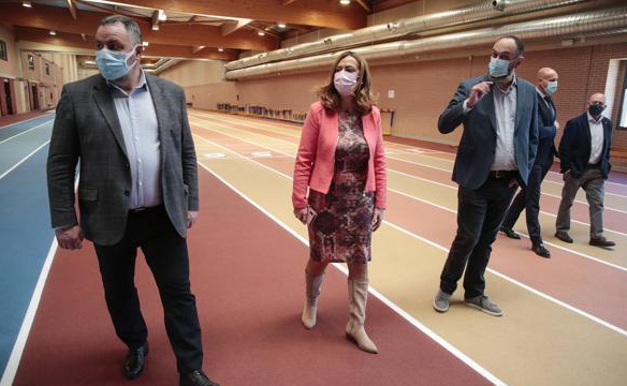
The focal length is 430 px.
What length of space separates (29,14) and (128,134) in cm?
2269

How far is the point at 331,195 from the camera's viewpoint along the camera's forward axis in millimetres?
2836

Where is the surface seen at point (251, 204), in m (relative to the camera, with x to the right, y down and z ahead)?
(-0.99, 0.18, 6.95)

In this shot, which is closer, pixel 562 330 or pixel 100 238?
pixel 100 238

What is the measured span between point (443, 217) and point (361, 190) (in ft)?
13.3

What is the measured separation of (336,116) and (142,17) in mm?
22906

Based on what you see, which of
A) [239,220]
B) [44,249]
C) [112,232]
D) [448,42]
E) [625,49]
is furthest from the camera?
[448,42]

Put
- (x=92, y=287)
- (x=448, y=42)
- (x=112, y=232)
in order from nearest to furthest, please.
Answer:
1. (x=112, y=232)
2. (x=92, y=287)
3. (x=448, y=42)

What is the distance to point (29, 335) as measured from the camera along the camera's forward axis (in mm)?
3071

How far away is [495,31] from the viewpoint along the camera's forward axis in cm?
1201

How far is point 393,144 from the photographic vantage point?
53.8 ft

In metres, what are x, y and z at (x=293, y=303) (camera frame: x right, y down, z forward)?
(-0.17, 0.94, 3.65)

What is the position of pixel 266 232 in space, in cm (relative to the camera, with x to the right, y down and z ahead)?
(-60, 50, 555)

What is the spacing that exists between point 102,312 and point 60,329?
1.05 ft

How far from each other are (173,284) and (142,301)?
1.48 m

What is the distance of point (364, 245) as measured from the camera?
289 centimetres

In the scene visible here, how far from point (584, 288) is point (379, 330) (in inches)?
88.6

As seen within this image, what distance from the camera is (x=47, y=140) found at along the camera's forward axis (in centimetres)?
1460

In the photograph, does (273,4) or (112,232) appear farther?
(273,4)

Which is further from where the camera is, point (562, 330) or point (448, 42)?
point (448, 42)

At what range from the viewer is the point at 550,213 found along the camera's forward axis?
6.91m

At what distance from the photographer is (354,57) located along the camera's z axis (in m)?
2.77

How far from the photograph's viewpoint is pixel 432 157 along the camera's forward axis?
1298 cm
